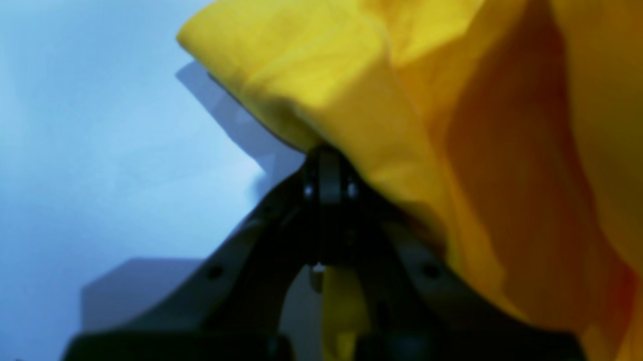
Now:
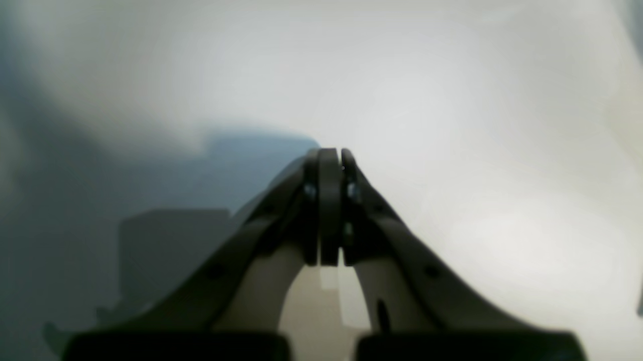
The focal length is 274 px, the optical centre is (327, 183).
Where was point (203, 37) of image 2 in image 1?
out of view
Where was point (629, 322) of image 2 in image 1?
out of view
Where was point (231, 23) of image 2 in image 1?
out of view
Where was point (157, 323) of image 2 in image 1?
on the gripper
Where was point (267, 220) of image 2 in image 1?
on the gripper
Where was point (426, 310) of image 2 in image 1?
on the gripper
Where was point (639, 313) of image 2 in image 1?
out of view
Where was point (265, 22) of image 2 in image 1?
out of view
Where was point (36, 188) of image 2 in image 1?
out of view
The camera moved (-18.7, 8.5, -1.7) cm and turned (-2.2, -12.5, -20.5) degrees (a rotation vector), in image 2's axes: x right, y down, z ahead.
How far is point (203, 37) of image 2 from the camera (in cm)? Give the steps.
Same point in image 1: out of view, so can't triangulate
Depth by eye ~ 12.1 cm
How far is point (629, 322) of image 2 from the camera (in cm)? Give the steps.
Same point in image 1: out of view, so can't triangulate
Depth by eye ~ 12.8 cm
